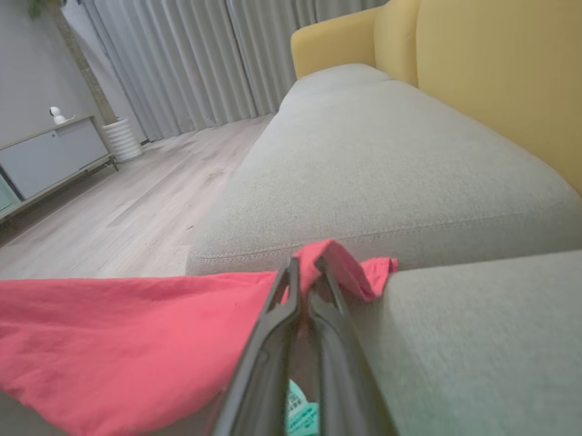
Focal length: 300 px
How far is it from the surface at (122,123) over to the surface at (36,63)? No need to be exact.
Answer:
0.7m
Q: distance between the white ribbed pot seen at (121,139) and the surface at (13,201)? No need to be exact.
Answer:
1.3m
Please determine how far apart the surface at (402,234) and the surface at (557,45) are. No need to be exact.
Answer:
0.4m
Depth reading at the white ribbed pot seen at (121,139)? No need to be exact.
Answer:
2.9m
